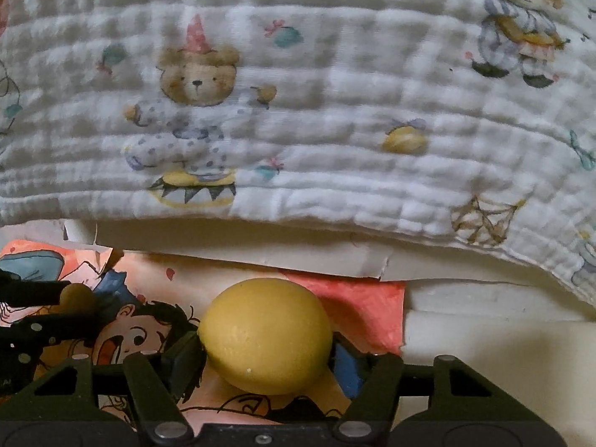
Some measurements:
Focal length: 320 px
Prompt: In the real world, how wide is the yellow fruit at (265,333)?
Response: Best guess: 0.056 meters.

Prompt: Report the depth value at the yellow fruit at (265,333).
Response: It's roughly 0.119 meters from the lens.

